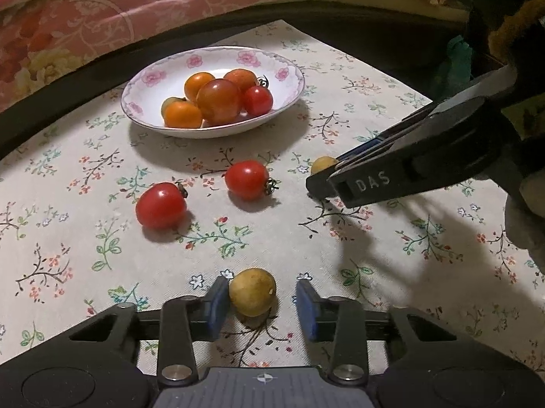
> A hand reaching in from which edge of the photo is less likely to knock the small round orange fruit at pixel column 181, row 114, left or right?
Right.
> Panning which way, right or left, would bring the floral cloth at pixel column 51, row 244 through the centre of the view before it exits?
Left.
